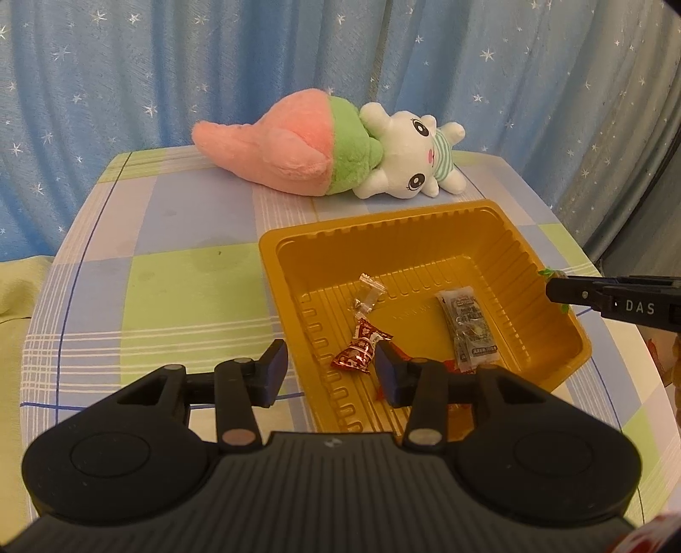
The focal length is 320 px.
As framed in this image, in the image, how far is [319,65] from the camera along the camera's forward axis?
0.45 metres

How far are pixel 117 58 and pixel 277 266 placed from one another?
49.5 centimetres

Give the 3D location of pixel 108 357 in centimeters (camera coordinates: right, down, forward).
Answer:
(-20.9, 8.2, 23.4)

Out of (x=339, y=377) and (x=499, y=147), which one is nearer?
(x=339, y=377)

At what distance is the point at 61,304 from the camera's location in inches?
9.99

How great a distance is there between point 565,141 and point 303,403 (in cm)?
92.5

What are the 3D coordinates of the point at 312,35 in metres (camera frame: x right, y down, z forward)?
(-0.038, -0.415, 0.450)

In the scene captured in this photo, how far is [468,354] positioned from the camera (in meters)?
0.26

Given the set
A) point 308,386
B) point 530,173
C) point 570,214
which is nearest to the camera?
point 308,386

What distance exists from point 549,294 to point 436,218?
0.479 ft

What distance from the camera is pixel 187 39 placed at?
0.38 meters

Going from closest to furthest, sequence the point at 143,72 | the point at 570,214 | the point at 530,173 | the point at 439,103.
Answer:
the point at 143,72
the point at 439,103
the point at 530,173
the point at 570,214

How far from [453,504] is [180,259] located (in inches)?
13.48

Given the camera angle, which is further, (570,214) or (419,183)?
(570,214)

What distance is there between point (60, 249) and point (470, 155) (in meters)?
0.74

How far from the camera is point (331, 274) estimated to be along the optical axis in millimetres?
306

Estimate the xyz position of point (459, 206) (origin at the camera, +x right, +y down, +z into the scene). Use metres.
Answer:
(0.137, -0.070, 0.323)

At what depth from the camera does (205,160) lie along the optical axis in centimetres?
45.5

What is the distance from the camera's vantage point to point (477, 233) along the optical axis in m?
0.35

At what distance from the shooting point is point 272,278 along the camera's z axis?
0.770ft

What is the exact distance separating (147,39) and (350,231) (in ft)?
1.55

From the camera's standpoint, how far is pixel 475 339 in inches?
10.79

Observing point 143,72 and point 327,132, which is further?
point 143,72
